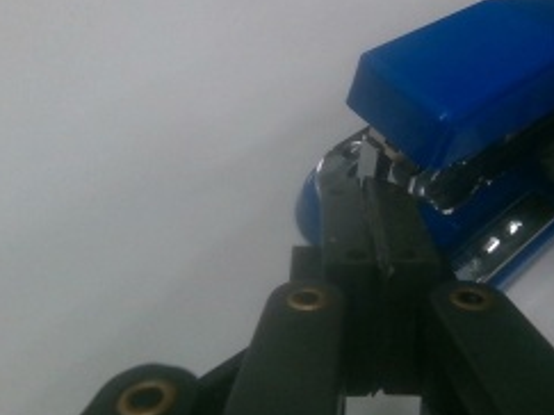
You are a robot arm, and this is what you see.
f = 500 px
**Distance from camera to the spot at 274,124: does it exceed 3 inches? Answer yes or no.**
Yes.

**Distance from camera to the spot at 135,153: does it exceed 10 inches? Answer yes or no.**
No.

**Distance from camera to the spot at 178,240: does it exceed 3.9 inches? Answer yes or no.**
Yes.

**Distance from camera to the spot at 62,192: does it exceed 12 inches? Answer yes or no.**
No.

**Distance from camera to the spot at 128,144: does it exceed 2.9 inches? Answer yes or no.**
Yes.

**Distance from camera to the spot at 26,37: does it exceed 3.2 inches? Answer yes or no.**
Yes.

